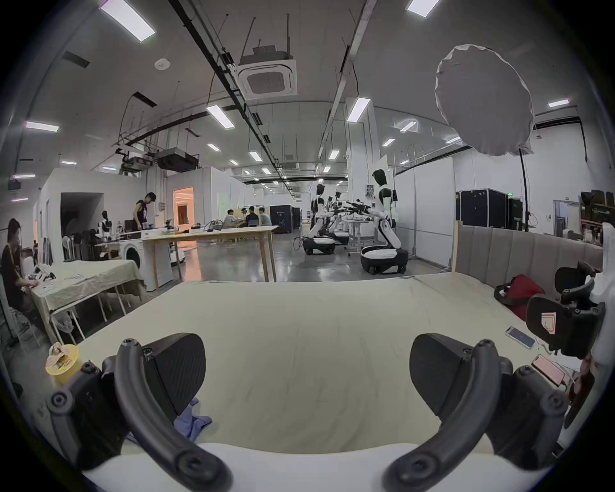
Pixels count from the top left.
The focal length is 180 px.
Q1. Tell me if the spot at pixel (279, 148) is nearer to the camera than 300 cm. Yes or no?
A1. no

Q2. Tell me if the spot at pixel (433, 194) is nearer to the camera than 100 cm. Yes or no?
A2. no

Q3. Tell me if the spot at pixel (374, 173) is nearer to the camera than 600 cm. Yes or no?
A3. yes

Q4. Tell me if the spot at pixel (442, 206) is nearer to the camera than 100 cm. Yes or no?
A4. no

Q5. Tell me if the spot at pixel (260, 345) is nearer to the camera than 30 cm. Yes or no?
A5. no

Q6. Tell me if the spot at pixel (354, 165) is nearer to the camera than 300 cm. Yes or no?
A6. no

